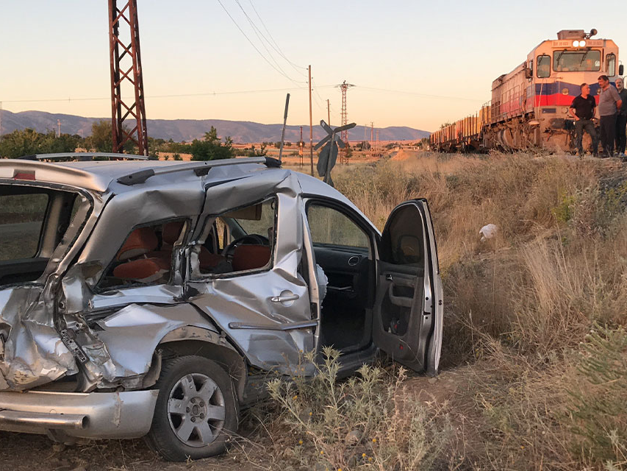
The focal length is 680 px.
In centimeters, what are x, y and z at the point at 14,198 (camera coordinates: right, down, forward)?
(-198, -25, 463)

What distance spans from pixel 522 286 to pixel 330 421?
3495 mm

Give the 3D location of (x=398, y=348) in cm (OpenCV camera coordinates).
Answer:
(68, 89, 538)

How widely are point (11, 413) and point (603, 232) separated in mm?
7985

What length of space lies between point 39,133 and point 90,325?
78.7m

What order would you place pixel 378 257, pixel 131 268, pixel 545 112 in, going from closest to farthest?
pixel 131 268 < pixel 378 257 < pixel 545 112

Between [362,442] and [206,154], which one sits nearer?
[362,442]

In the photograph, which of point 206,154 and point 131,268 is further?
point 206,154

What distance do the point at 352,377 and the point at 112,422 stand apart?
2.32m

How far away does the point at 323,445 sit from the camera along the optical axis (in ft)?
12.8

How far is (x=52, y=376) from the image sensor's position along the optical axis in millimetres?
3764

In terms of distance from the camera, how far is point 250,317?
183 inches

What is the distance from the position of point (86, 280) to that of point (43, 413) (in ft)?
2.45

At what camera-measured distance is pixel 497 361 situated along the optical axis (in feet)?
18.2

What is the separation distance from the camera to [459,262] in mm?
9705

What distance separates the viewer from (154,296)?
420 centimetres

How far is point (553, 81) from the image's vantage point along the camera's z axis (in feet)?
69.2

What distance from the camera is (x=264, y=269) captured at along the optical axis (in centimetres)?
479

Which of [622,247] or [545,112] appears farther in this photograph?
[545,112]

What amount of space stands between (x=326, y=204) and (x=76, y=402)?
238 cm

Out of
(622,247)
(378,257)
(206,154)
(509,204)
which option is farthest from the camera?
(206,154)

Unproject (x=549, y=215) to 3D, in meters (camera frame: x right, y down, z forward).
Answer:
(4.29, -0.37, 12.24)

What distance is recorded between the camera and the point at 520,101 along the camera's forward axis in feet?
78.2
